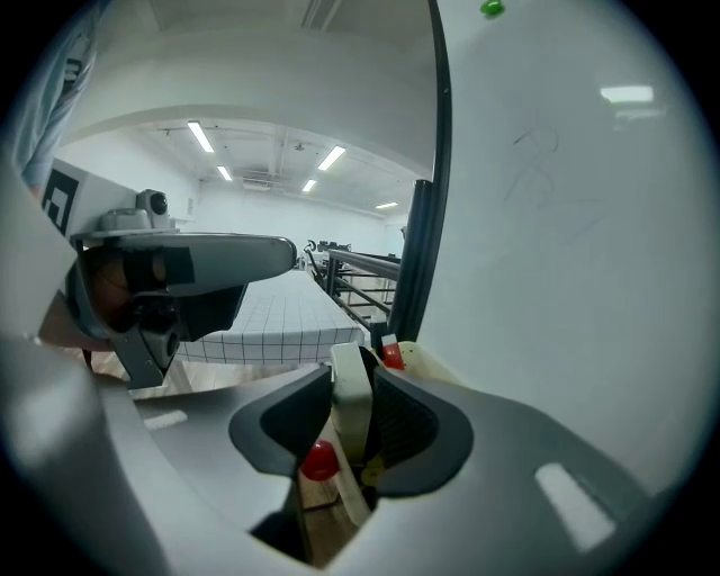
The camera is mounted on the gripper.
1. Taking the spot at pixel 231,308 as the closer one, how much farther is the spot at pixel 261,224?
486 cm
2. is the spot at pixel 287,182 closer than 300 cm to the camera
nope
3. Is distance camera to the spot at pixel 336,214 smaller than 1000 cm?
yep
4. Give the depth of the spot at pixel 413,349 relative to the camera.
17 cm
